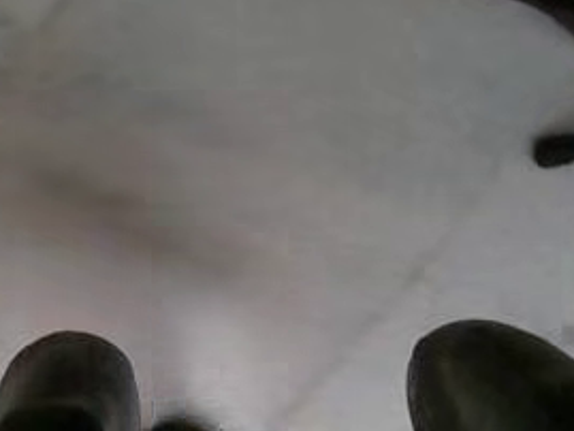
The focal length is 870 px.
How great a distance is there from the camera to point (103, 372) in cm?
9.0

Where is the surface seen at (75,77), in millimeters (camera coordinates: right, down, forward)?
(-152, -99, 621)

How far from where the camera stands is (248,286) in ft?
2.047

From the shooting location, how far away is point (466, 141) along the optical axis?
0.659m

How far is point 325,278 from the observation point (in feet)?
2.078

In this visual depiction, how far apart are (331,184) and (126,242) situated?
0.501ft

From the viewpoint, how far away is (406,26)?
2.147ft

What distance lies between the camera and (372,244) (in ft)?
2.104

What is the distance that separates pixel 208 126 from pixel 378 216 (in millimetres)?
139

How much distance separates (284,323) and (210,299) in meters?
0.056

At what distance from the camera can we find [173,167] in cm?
62.5

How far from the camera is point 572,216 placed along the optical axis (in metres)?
0.670

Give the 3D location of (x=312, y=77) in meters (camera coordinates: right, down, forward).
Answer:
(0.016, -0.097, 0.643)

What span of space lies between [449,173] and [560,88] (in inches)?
3.98

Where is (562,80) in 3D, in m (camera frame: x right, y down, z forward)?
(0.194, -0.095, 0.674)

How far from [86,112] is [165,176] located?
73 mm

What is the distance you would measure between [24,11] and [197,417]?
31.6 centimetres

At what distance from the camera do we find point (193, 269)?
619mm
